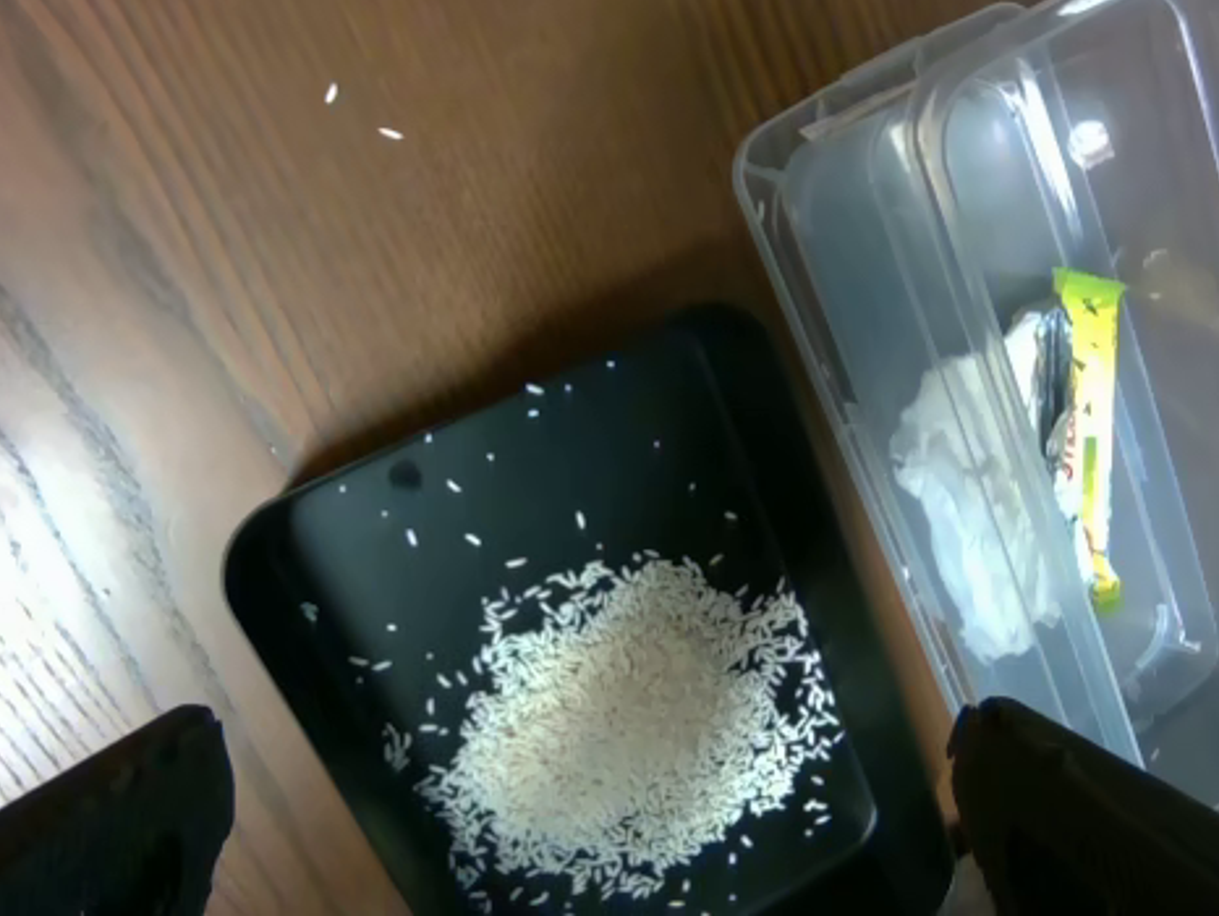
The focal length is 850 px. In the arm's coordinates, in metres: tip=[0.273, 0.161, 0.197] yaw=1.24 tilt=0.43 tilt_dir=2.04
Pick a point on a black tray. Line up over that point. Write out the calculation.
Black tray: at (665, 448)
Where the gripper would land: (400, 454)
Offset right in the picture ≈ 0.098 m
Offset up in the picture ≈ -0.001 m
Picture right, in the arm's axes = (cos(yaw), sin(yaw)) = (cos(1.24), sin(1.24)) = (0.325, 0.946)
Picture up, in the arm's axes = (-sin(yaw), cos(yaw)) = (-0.946, 0.325)
Move = offset right × picture right + offset up × picture up = 0.098 × (0.325, 0.946) + (-0.001) × (-0.946, 0.325) = (0.033, 0.092) m
New position = tip + move = (0.273, 0.161) + (0.033, 0.092) = (0.306, 0.253) m
Distance to move = √(0.033² + 0.092²) = 0.098 m
Lined up before moving (within 0.02 m)? 0.098 ≥ 0.02, so no
